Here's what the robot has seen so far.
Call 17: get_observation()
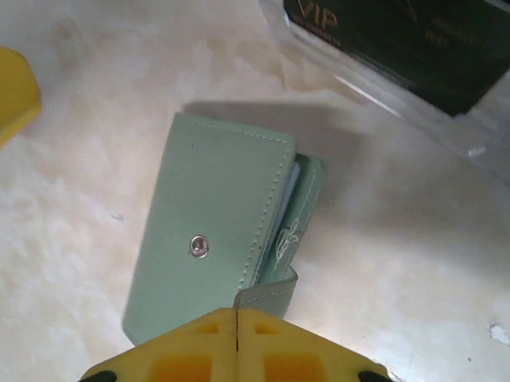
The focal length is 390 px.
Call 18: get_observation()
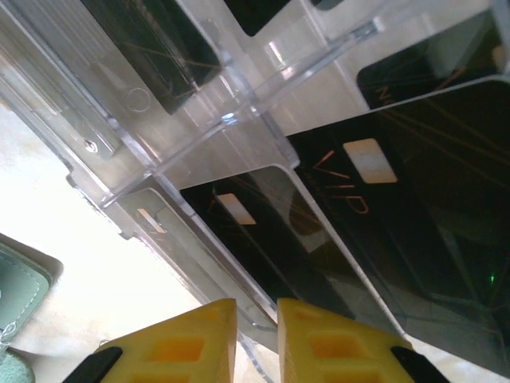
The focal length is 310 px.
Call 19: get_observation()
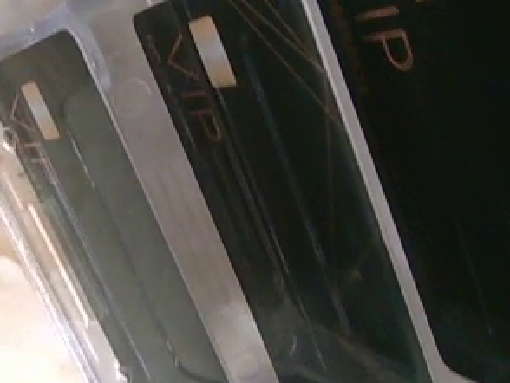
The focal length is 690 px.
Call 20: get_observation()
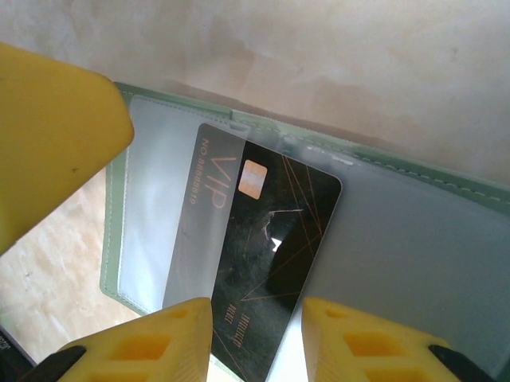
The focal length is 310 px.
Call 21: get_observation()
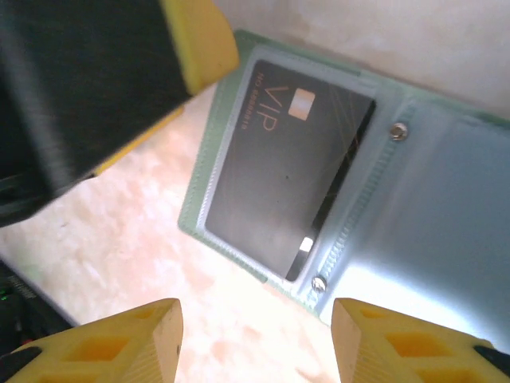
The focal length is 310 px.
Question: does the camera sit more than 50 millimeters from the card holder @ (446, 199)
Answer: yes

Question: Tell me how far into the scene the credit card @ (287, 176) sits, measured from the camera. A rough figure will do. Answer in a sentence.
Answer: Along the camera's viewing axis, the credit card @ (287, 176) is 144 millimeters out.

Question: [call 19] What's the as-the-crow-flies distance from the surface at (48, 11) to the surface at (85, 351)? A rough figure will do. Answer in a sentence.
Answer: As the crow flies, the surface at (48, 11) to the surface at (85, 351) is 79 millimeters.

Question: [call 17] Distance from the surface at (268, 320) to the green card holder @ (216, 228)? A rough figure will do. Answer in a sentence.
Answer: The distance of the green card holder @ (216, 228) from the surface at (268, 320) is about 71 millimeters.

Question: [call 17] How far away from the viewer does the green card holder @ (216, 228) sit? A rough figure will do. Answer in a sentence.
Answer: Relative to the camera, the green card holder @ (216, 228) sits at a depth of 151 millimeters.

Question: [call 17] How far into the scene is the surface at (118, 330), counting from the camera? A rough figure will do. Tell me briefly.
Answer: The surface at (118, 330) sits 206 millimeters from the camera.

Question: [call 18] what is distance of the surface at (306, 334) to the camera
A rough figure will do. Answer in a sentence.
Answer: Measured from the camera, the surface at (306, 334) is 69 millimeters away.

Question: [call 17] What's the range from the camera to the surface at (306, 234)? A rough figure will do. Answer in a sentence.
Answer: The picture puts the surface at (306, 234) at a depth of 174 millimeters.

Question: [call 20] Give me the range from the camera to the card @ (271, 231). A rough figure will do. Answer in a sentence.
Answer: From where the picture was taken, the card @ (271, 231) is about 105 millimeters away.

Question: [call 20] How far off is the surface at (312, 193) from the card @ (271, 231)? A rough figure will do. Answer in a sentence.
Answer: A string stretched from the card @ (271, 231) to the surface at (312, 193) would measure 20 millimeters.

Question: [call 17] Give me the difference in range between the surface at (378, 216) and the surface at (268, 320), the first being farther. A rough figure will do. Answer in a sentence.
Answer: Along the optical axis, the surface at (378, 216) lies beyond the surface at (268, 320) by 81 millimeters.

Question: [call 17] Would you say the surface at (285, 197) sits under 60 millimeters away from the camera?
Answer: no

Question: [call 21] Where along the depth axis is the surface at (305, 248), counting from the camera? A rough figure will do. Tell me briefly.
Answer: The surface at (305, 248) sits 144 millimeters from the camera.

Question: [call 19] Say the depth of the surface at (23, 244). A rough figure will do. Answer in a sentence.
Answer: The z-distance from the camera to the surface at (23, 244) is 152 millimeters.

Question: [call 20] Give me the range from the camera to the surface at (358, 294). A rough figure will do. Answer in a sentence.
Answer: The distance from the camera to the surface at (358, 294) is 95 millimeters.

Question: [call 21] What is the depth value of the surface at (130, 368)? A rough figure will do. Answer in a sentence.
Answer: Relative to the camera, the surface at (130, 368) sits at a depth of 59 millimeters.

